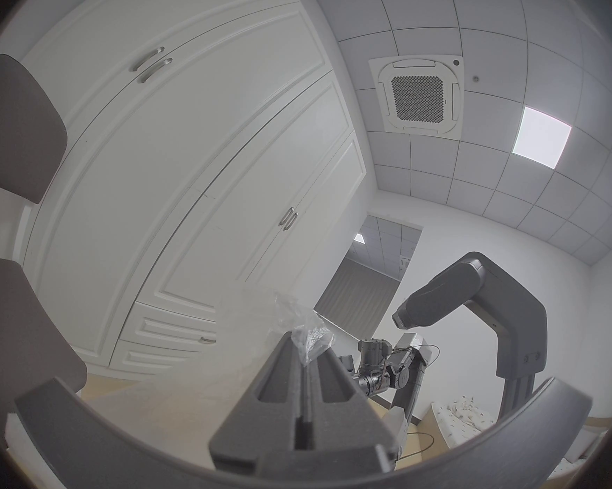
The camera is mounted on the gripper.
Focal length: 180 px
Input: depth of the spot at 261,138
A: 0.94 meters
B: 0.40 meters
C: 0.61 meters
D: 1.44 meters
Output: C: 0.61 meters
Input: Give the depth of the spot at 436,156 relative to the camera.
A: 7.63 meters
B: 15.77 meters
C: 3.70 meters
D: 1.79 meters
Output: D: 1.79 meters
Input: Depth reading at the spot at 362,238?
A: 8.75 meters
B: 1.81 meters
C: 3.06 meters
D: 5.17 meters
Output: D: 5.17 meters
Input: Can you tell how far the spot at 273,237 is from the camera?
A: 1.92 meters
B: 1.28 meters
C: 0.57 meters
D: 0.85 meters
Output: D: 0.85 meters
